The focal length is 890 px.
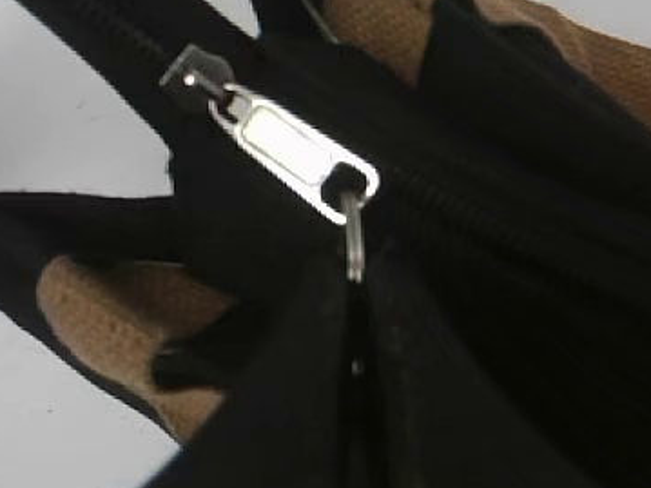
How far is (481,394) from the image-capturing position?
0.09m

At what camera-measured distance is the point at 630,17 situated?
1.075ft

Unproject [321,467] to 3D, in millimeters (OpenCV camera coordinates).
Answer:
(0, 18, 76)

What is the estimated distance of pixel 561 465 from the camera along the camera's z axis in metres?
0.08

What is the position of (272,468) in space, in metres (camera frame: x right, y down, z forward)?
(-0.004, 0.018, 0.075)

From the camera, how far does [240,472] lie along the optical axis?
0.245 ft

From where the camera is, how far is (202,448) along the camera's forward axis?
0.08 m

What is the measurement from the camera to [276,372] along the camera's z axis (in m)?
0.09

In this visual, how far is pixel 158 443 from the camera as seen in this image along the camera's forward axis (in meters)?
0.34

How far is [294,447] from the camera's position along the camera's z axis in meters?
0.08

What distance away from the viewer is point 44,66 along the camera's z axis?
41.6 centimetres
